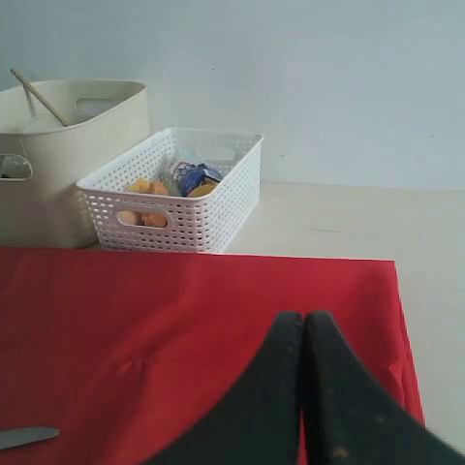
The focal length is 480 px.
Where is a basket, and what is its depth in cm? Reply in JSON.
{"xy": [203, 223], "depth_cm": 48.1}
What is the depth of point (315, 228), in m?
0.587
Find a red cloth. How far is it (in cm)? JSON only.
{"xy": [118, 346], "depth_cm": 39.4}
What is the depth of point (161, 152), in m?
0.649
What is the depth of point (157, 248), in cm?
50.4
